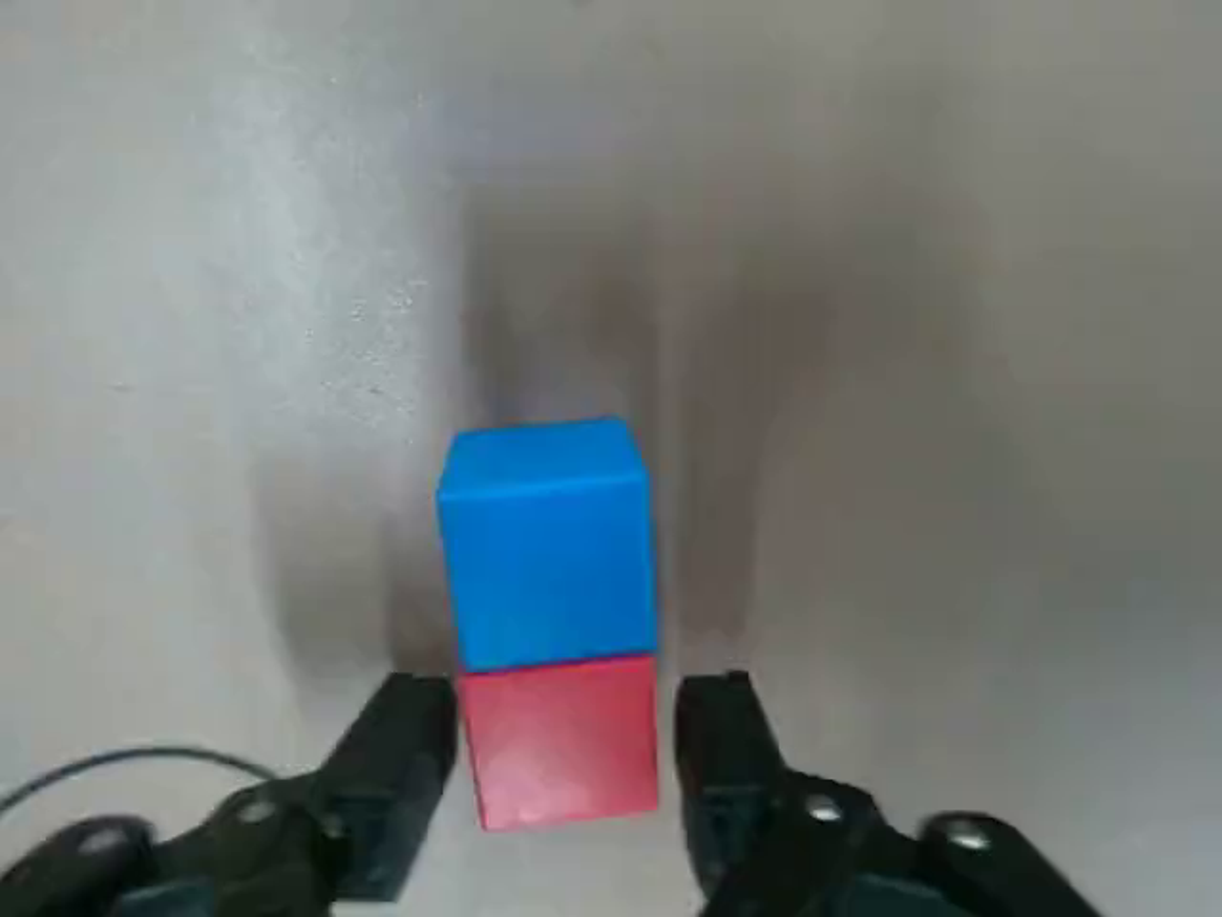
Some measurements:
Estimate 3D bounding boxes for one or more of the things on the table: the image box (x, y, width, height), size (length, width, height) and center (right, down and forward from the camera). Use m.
- blue cube: [437, 418, 220, 254], [0.037, 0.034, 0.035], [-0.012, 0.013, 0.141] m

